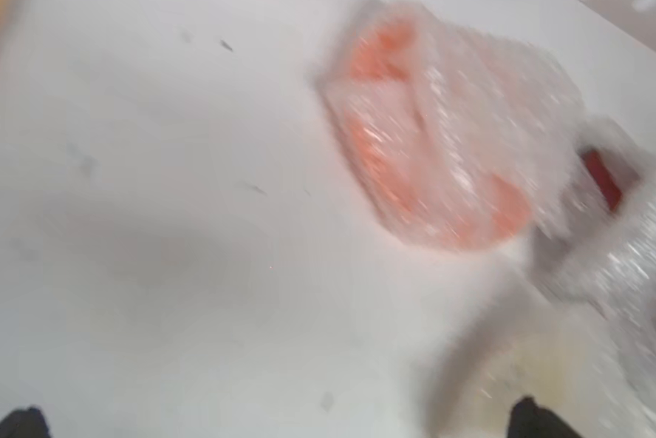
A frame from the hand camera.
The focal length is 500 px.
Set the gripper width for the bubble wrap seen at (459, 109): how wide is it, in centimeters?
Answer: ~16.2 centimeters
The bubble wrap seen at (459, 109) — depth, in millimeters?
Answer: ~274 millimeters
